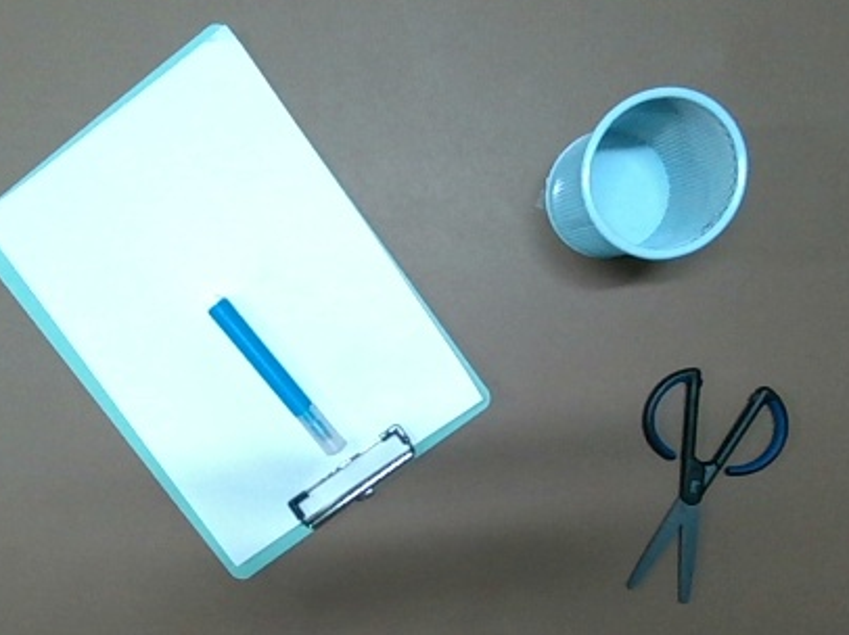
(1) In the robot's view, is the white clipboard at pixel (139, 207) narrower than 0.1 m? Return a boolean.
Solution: false
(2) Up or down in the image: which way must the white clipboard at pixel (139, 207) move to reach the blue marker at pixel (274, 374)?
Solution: down
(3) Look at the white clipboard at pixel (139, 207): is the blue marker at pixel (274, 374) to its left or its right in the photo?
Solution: right
